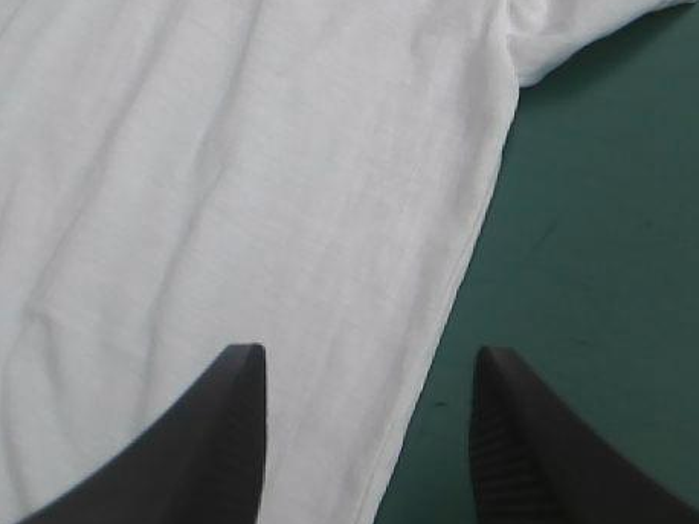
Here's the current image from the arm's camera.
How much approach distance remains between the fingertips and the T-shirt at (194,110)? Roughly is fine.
9 in.
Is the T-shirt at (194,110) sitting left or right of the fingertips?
Left.
